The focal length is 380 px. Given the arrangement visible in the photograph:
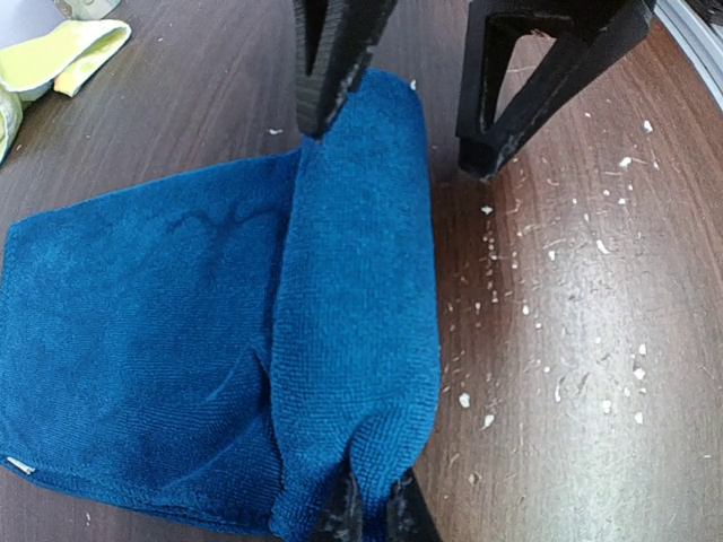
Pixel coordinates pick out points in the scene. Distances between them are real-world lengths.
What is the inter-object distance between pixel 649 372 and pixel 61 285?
0.826 ft

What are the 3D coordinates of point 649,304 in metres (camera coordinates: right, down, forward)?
(0.100, 0.008, 0.112)

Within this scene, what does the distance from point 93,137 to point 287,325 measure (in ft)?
0.76

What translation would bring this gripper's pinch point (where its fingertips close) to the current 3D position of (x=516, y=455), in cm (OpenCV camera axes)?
(4.4, 0.0, 1.0)

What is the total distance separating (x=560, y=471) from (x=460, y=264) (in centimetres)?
7.7

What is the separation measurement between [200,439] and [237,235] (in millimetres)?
74

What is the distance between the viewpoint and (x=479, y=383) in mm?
113

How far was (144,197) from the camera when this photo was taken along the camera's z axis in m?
0.15

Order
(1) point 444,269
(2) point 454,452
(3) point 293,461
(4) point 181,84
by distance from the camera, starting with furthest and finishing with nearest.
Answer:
(4) point 181,84
(1) point 444,269
(2) point 454,452
(3) point 293,461

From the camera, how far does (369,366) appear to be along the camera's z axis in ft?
0.27

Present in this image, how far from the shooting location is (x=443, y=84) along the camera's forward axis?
16.2cm

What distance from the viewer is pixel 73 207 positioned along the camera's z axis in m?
0.16

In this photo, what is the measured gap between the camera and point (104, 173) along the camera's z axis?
0.18 meters

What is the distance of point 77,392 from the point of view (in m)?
0.12

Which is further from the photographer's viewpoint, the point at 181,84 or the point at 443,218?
the point at 181,84

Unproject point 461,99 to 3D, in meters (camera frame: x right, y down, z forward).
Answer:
(0.032, -0.064, 0.121)

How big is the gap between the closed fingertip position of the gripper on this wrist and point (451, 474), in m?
0.03

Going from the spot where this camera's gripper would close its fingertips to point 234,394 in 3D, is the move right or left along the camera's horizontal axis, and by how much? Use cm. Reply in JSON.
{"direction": "left", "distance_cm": 4.4}

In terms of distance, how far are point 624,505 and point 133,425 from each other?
17.0cm

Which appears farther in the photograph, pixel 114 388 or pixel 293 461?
pixel 114 388

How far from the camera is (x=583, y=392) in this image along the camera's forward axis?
0.348 ft

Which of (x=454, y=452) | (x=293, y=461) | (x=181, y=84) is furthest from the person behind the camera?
(x=181, y=84)

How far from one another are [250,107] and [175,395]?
14.3cm

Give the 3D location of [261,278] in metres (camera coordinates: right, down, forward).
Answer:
(-0.038, -0.002, 0.127)

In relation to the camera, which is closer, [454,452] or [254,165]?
[454,452]

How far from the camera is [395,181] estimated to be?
9.8 centimetres

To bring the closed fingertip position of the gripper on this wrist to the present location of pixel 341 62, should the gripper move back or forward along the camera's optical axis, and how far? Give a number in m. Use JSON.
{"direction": "back", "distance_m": 0.022}
